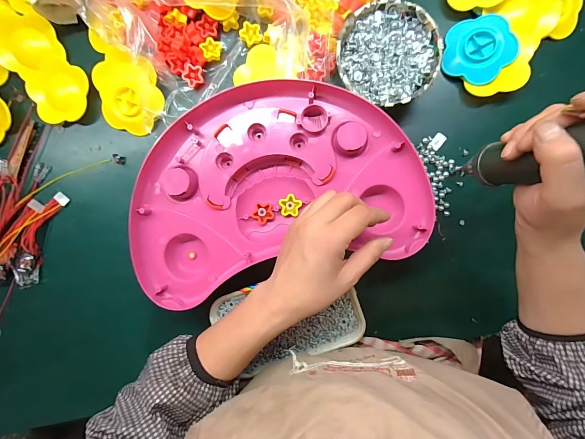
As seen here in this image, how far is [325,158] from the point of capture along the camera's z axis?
0.343m

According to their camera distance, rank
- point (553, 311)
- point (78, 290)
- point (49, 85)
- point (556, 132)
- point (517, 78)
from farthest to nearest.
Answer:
point (78, 290) → point (49, 85) → point (517, 78) → point (553, 311) → point (556, 132)

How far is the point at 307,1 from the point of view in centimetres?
35.6

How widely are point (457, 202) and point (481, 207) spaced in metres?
0.027

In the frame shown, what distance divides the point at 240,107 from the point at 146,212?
166 millimetres

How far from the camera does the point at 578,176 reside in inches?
7.56

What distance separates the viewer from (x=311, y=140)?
345mm

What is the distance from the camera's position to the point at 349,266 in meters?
0.275

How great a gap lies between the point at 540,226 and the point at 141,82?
1.431ft

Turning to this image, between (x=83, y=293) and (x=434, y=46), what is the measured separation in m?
0.557

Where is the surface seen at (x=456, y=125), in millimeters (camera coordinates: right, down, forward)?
(205, -118, 372)

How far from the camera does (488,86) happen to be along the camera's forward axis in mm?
353

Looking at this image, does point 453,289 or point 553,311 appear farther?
point 453,289

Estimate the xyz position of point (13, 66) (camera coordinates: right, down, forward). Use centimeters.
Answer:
(-35.9, -19.7, 38.2)

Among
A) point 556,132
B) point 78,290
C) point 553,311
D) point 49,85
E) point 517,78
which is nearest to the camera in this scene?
point 556,132

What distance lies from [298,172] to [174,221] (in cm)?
16.2

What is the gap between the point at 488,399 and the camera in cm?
24.6

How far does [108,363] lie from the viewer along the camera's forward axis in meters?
0.473

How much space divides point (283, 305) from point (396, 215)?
172 mm

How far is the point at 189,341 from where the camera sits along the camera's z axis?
307 mm

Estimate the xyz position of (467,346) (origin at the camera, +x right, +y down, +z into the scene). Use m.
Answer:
(0.215, 0.156, 0.366)

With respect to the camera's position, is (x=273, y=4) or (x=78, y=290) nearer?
(x=273, y=4)

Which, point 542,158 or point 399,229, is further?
point 399,229
